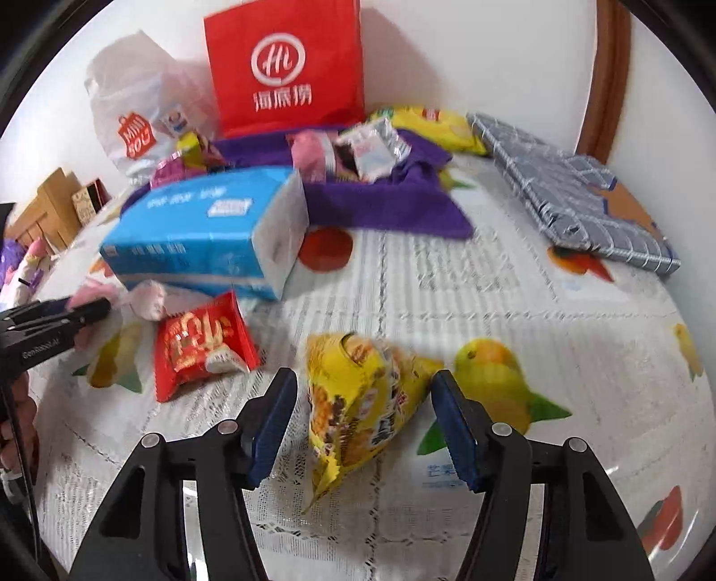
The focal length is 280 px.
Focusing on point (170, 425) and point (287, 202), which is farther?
point (287, 202)

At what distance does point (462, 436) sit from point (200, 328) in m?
0.13

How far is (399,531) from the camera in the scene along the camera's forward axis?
0.08 meters

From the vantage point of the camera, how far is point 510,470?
5.4 centimetres

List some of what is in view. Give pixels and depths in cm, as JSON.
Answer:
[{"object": "yellow bag", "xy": [362, 402], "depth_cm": 8.2}]

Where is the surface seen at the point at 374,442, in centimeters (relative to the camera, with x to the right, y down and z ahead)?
(0.4, 4.9, 9.0)

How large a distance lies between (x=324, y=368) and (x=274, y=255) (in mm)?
89

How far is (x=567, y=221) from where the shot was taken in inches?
7.35

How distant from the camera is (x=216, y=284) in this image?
15.5 centimetres

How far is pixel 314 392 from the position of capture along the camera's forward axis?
8.9 cm

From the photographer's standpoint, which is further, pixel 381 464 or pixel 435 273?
pixel 435 273

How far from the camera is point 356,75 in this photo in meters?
0.28

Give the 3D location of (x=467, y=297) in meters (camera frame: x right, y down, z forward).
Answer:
(0.066, -0.004, 0.166)

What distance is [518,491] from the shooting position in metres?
0.05

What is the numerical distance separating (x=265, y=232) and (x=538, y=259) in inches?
7.84

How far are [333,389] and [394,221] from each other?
0.16 metres

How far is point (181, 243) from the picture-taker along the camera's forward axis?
0.427 feet

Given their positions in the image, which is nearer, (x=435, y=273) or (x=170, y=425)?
(x=170, y=425)
